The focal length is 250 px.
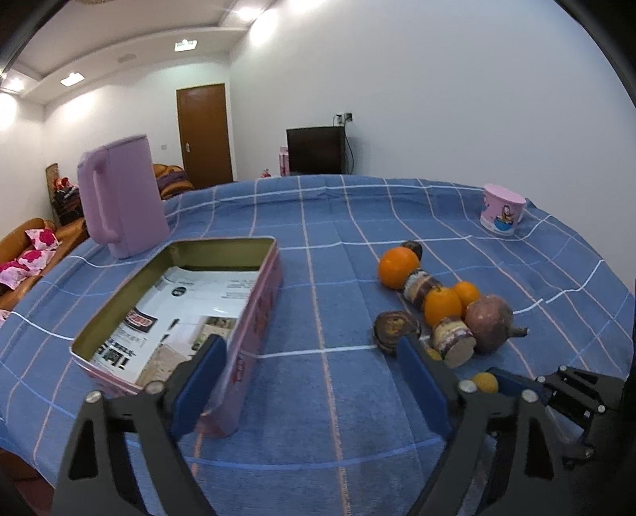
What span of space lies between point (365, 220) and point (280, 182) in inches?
7.48

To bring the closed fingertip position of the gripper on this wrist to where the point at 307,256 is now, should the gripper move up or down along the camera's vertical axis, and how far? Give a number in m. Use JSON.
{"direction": "up", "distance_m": 0.055}

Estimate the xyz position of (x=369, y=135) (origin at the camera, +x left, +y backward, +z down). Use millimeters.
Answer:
(-400, -1447, -937)

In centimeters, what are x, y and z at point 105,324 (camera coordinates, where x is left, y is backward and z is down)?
(19.7, -16.6, 5.1)

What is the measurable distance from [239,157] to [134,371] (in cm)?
440.5

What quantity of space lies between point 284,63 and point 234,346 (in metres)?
2.816

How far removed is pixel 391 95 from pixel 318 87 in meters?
0.808

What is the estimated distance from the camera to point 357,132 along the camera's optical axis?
4.999 ft

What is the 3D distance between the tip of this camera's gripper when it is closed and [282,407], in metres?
0.063

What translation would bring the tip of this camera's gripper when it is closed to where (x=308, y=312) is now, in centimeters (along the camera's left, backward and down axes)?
(0.3, -9.8, 0.4)

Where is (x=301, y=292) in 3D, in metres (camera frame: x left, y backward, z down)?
(0.010, -0.255, 0.022)

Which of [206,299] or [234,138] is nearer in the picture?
[206,299]

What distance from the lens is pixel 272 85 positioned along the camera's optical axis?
2193 mm

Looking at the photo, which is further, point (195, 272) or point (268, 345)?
point (195, 272)

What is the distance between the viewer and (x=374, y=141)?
1.437 metres

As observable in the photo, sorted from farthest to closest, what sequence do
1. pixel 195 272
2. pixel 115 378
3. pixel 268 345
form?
pixel 195 272, pixel 268 345, pixel 115 378

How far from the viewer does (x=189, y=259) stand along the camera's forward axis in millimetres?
295

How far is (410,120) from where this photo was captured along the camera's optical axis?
112.7 centimetres

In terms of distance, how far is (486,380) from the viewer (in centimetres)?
12.3

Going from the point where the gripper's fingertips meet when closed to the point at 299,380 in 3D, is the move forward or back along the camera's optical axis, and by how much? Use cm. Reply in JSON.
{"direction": "forward", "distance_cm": 3.5}

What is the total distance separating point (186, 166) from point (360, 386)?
4.504 metres

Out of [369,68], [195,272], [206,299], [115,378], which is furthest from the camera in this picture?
[369,68]

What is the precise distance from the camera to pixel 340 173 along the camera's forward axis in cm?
163.4

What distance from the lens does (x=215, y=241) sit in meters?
0.274

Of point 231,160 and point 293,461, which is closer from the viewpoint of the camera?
point 293,461

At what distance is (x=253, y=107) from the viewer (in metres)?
2.746

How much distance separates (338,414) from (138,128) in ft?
14.949
